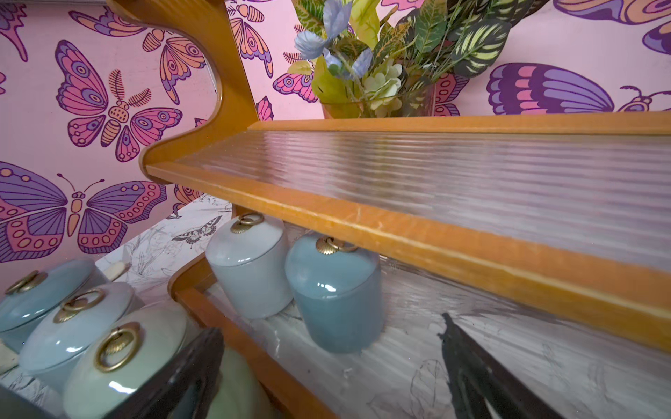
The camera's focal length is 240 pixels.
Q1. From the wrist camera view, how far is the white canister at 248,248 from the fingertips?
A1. 134 mm.

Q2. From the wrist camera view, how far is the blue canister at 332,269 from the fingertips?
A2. 73 mm.

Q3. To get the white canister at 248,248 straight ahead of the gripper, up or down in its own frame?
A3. Down.

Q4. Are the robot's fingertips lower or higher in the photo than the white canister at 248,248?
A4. Lower.

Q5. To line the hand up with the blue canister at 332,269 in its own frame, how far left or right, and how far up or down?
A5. Right 1 mm and down 25 mm.

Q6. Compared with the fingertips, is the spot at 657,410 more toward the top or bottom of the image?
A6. Bottom.

